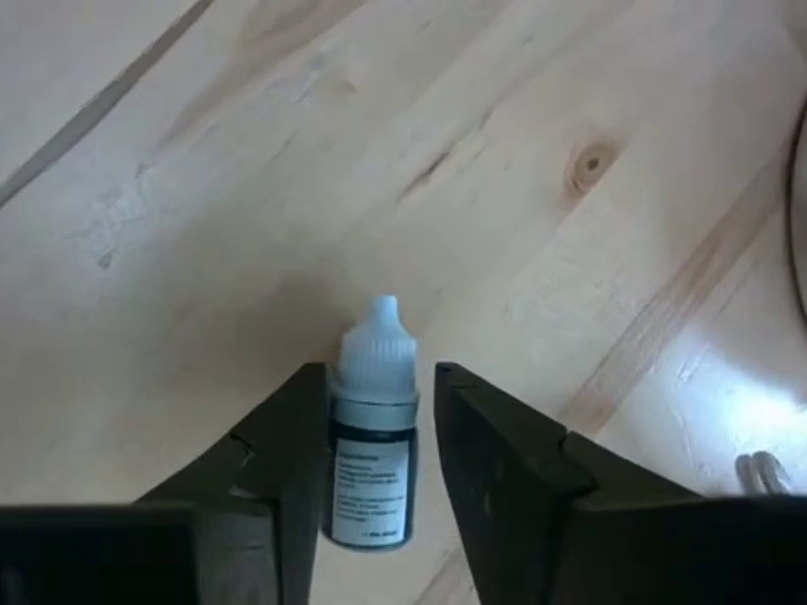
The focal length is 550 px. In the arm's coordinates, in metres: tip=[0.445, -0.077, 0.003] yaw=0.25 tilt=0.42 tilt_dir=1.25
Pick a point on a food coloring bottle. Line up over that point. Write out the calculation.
Food coloring bottle: pixel (374, 439)
Where the gripper would land: (392, 393)
Error right in the image ≈ -0.007 m
Error up in the image ≈ -0.006 m
Image right, in the arm's axes = (cos(yaw), sin(yaw)) = (cos(0.25), sin(0.25)) = (0.969, 0.247)
Image up, in the arm's axes = (-sin(yaw), cos(yaw)) = (-0.247, 0.969)
Move = error right · image right + error up · image up = -0.007 · (0.969, 0.247) + (-0.006) · (-0.247, 0.969) = (-0.005, -0.008) m
Goal = tip + move = (0.445, -0.077) + (-0.005, -0.008) = (0.440, -0.085) m
Length of the move = √((-0.005)² + (-0.008)²) = 0.009 m
Already lined up (within 0.02 m)? 0.009 < 0.02, so yes
